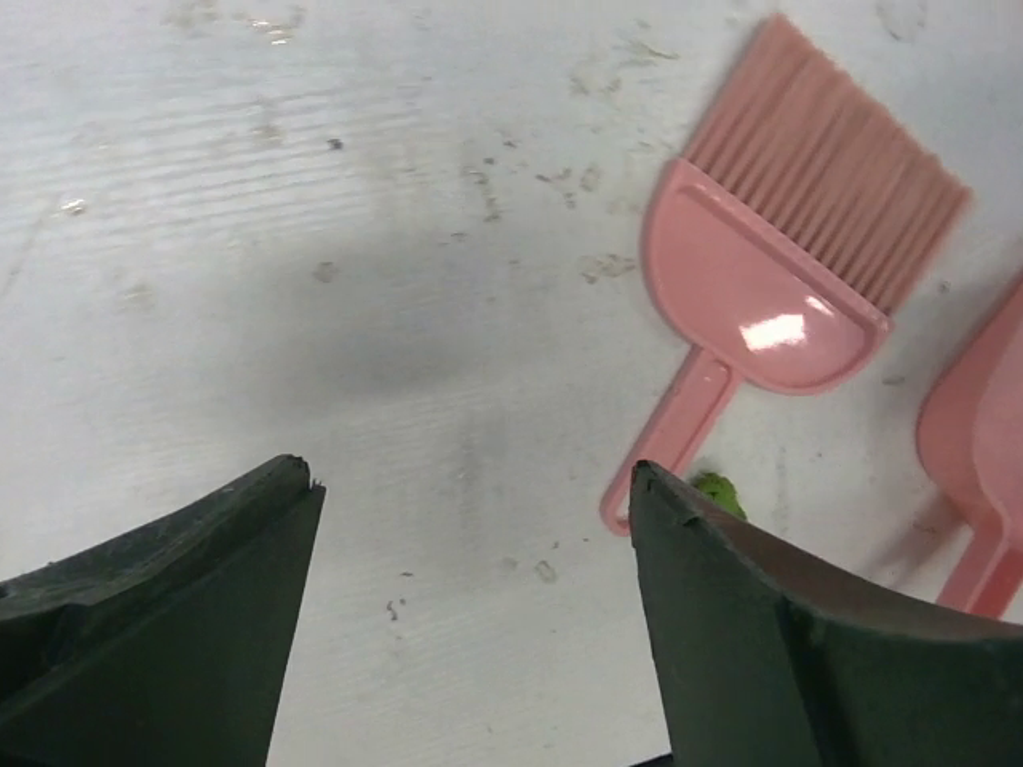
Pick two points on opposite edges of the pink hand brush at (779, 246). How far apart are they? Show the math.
True size ≈ 19.2 cm
Opposite edges: (601, 506), (877, 104)
Apparent size = √((877 − 601)² + (506 − 104)²) = 488 px
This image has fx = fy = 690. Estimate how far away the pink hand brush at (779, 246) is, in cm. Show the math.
Distance from the camera = focal length × true size / apparent size = 690 × 19.2 / 488 = 27.1 cm
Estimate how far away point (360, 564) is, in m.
0.26
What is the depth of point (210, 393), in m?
0.23
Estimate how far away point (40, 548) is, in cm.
23.1
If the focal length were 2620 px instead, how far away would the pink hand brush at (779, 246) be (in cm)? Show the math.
Distance from the camera = focal length × true size / apparent size = 2620 × 19.2 / 488 = 103.1 cm
